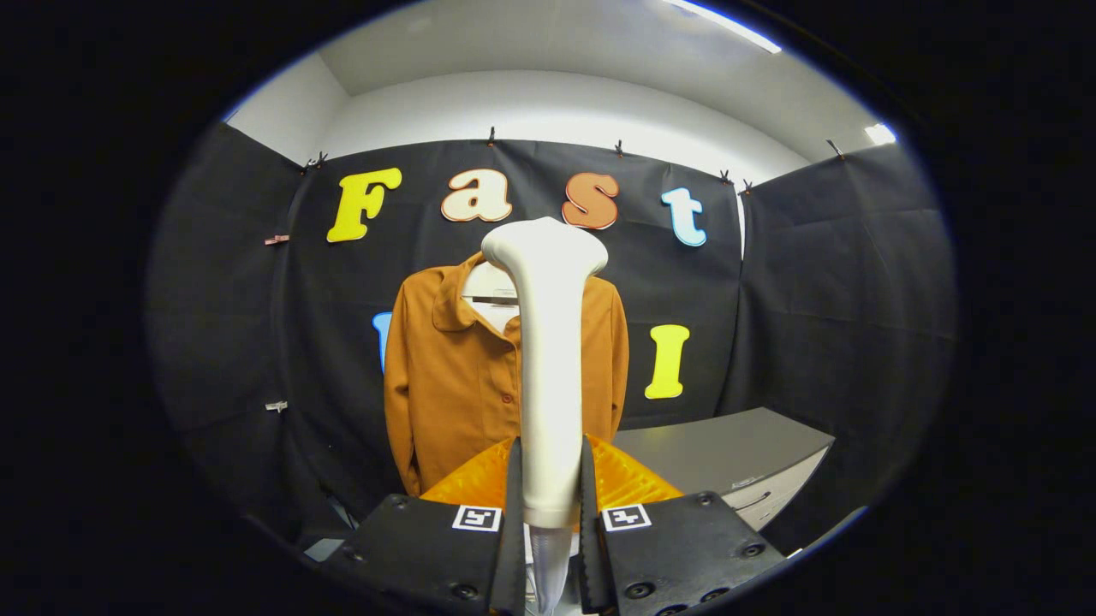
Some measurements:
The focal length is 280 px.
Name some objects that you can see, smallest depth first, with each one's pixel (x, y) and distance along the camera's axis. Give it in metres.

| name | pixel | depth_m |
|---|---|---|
| gray drawer cabinet | [757, 459] | 0.379 |
| brown button-up shirt | [452, 380] | 0.433 |
| white clothes hanger | [491, 292] | 0.464 |
| black curtain | [330, 295] | 0.723 |
| yellow letter | [348, 226] | 0.732 |
| yellow letter | [487, 202] | 0.823 |
| blue letter | [682, 206] | 0.912 |
| yellow letter | [670, 339] | 0.934 |

